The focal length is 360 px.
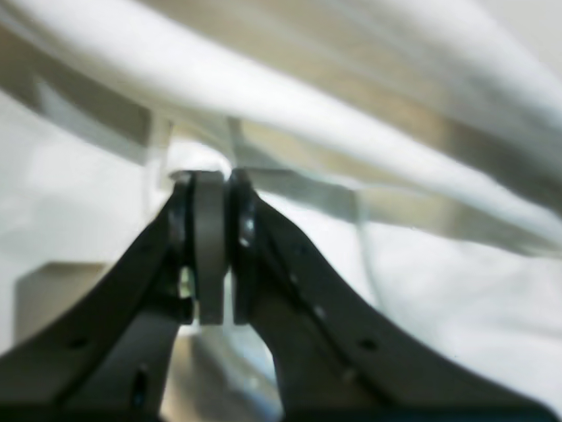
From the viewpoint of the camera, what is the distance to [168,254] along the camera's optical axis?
0.083 meters

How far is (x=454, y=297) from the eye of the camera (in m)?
0.165

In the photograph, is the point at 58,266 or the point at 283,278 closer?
the point at 283,278

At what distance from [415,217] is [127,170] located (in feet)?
0.392

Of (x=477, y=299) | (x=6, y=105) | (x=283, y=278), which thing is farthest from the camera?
(x=477, y=299)

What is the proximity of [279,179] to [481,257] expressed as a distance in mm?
100

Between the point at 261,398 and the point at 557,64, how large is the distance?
0.712 ft

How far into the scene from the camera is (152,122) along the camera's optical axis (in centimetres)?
13.5

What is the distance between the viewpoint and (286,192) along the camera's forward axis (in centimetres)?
14.4

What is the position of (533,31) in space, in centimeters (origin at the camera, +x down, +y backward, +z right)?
(-9.0, -19.4, 12.6)

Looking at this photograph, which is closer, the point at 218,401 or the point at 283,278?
the point at 283,278

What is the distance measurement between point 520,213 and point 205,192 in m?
0.143

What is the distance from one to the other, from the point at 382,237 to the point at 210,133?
0.082m

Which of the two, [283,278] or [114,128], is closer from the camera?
[283,278]

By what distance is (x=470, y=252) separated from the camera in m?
0.168

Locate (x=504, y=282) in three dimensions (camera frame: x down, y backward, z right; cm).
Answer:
(3.2, -17.3, 10.0)

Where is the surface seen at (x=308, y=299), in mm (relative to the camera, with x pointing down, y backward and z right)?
(17, -69, 5)

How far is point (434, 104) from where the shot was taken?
0.157 m

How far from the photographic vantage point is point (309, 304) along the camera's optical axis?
0.068 m

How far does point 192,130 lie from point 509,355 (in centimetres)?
17.0

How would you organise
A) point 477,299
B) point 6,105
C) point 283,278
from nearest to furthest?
point 283,278 → point 6,105 → point 477,299

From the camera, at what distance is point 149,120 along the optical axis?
135 mm

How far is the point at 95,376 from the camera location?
50 millimetres
